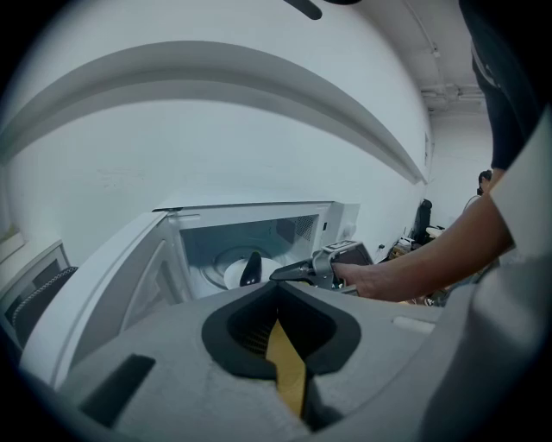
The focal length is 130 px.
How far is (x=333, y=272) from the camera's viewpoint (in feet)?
0.588

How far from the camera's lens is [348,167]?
2.421ft

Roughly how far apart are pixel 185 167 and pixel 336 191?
2.582 feet

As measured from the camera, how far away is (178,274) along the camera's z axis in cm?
15.4

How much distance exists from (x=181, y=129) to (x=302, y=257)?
2.019ft

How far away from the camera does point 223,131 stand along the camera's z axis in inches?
16.77

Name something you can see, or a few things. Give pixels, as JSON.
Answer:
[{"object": "eggplant", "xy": [251, 268]}]

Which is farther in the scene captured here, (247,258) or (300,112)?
(300,112)

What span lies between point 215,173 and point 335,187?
2.169ft

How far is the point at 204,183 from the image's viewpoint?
45.8 centimetres

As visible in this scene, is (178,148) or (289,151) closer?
(178,148)

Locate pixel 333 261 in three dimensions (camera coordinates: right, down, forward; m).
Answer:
(0.095, 0.070, 0.203)

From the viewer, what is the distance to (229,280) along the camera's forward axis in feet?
0.984

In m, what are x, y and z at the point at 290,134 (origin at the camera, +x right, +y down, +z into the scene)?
(0.062, -0.393, 0.533)

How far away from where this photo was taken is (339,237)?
0.320 metres

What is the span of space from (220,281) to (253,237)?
227 mm

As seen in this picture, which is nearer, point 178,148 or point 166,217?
point 166,217

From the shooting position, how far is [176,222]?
0.151 meters
